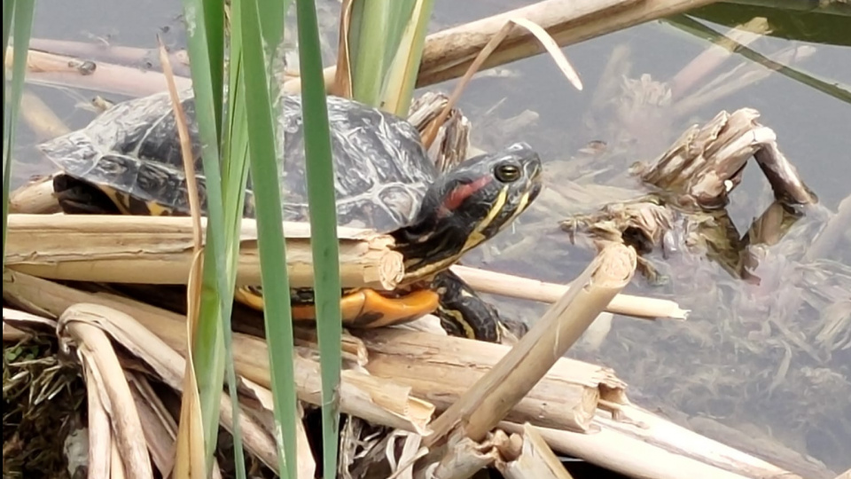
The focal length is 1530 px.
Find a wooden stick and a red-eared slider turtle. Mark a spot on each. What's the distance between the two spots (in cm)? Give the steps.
Wooden stick: at (174, 252), depth ≈ 63.2 cm
Red-eared slider turtle: at (362, 187), depth ≈ 70.6 cm
Difference across the image ≈ 8.0 cm
Depth difference = 70.6 − 63.2 = 7.4 cm
Distance = √(difference across the image² + depth difference²) = √(8.0² + 7.4²) = 10.9 cm
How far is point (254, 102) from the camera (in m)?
0.437
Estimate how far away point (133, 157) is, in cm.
71.6
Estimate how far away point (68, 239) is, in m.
0.659
